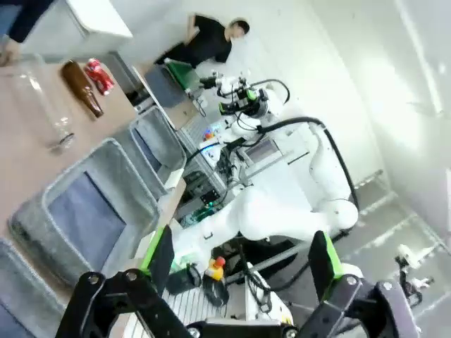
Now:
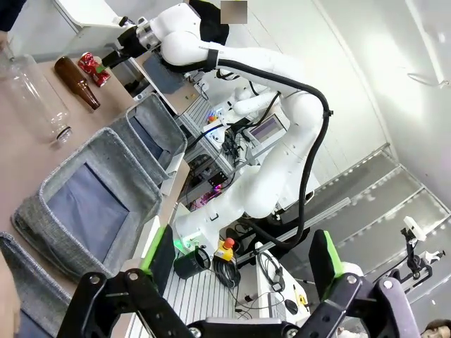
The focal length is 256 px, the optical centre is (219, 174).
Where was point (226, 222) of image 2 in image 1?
[219, 241]
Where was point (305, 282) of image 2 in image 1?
[291, 304]
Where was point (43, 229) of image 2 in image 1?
[42, 236]
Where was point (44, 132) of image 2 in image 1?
[47, 135]
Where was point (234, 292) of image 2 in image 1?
[222, 311]
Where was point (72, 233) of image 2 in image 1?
[71, 243]
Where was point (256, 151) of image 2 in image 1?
[250, 171]
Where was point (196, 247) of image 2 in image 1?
[188, 265]
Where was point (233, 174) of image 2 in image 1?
[225, 192]
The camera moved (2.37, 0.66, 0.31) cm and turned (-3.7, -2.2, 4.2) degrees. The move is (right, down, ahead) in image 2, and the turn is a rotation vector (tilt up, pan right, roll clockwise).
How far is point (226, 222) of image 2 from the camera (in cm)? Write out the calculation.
Match in image 1: (219, 241)
Lens distortion: small
Corrected for the turn = (219, 241) rotated by (3.7, 2.2, -4.2) degrees = (233, 223)
Parallax in x = 233 - 226 = 7 px, too small to triangulate
Estimated depth: about 80.6 cm
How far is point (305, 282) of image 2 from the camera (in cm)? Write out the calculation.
Match in image 1: (291, 304)
Lens distortion: too large to triangulate
Estimated depth: about 198.6 cm
